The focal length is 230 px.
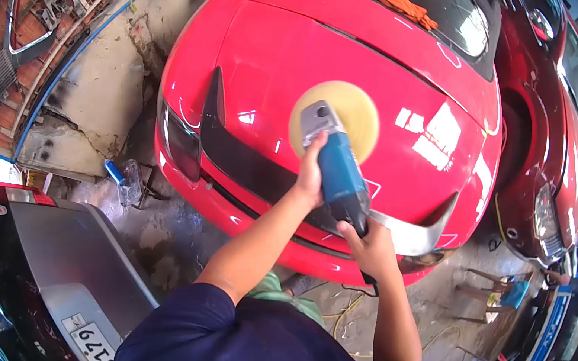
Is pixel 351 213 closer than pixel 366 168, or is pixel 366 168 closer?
pixel 351 213

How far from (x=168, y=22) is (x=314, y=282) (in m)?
2.043

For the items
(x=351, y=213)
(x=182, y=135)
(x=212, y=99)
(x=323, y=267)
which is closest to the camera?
(x=351, y=213)

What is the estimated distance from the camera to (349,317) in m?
1.376

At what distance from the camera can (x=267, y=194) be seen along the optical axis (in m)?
0.622

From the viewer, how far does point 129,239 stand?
1.364 m

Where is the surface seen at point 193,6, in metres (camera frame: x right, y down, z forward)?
(-0.721, -1.332, 1.262)

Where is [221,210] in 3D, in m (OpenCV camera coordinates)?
(-0.239, 0.107, 0.784)

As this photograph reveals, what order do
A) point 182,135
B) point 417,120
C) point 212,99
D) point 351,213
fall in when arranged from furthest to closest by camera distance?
point 182,135 > point 212,99 > point 417,120 > point 351,213

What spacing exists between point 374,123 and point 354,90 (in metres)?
0.090

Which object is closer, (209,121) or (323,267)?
(209,121)

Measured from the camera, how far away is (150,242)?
1.369m

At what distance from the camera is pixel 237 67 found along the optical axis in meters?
1.177

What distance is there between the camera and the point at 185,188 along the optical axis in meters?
0.834

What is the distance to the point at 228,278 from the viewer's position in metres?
0.354

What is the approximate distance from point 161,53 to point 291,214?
1653 millimetres

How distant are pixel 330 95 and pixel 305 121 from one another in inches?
3.87

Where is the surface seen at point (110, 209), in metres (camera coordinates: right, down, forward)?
(-1.362, 0.239, 1.357)

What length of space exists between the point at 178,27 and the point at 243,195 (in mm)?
1475

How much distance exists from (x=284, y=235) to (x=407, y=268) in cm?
68.4

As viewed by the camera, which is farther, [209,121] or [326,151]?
[209,121]

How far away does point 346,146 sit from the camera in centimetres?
42.5

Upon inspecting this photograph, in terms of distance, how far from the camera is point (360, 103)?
0.484 metres
